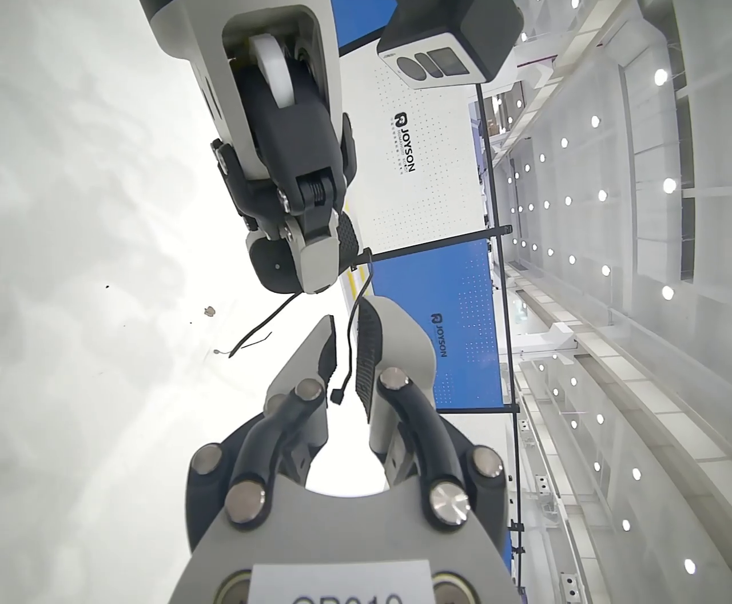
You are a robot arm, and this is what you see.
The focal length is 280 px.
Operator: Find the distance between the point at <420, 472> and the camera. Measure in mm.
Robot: It's about 61 mm away.
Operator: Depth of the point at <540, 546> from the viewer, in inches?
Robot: That's 156.6 in.
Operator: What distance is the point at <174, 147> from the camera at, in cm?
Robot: The depth is 28.0 cm.
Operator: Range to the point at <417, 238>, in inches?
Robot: About 65.4 in from the camera.
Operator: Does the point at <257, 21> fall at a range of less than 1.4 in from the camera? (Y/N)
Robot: N
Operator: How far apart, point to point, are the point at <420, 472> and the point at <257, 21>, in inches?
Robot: roughly 4.7 in
